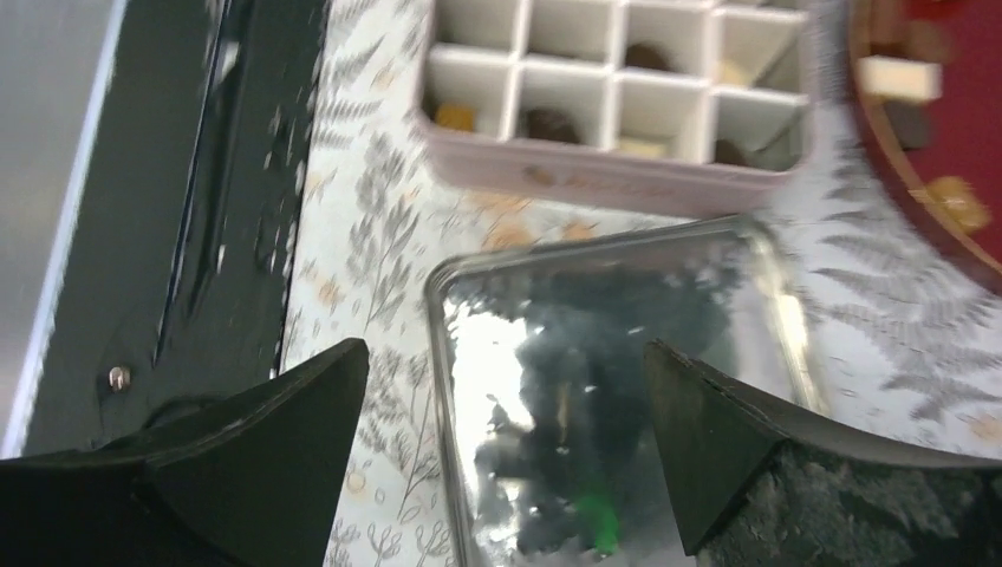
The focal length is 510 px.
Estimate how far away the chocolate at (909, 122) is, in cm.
28.0
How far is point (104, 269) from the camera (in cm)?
26.5
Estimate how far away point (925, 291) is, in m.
0.265
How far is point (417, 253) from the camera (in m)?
0.271
